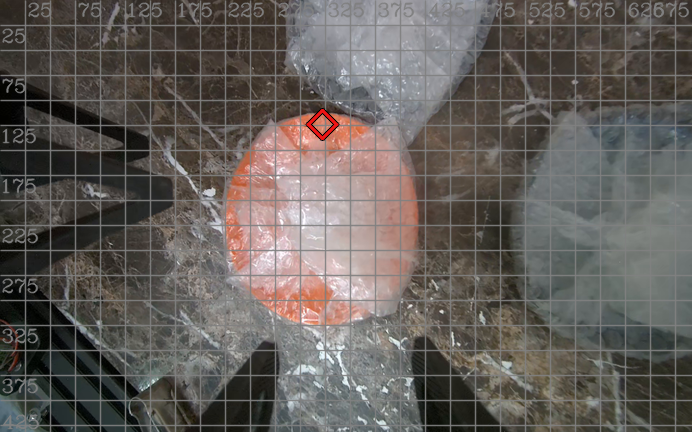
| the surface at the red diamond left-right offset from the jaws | 1.9 cm left |
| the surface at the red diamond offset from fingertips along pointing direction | 13.1 cm |
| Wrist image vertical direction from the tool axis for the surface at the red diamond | up |
